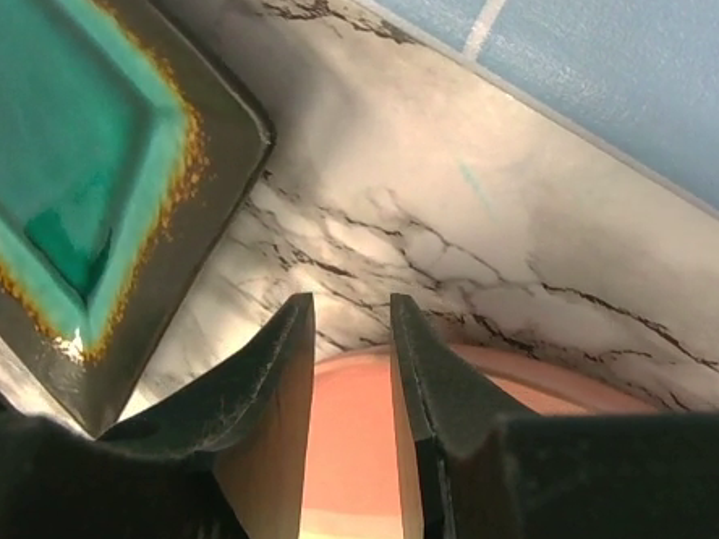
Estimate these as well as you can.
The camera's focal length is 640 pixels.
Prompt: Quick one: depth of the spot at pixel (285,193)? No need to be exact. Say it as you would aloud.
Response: seventeen centimetres

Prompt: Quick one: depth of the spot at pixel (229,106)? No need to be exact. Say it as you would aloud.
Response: thirteen centimetres

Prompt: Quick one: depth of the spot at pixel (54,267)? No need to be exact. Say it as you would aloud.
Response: twenty-five centimetres

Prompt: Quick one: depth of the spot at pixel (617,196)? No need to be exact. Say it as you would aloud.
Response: twelve centimetres

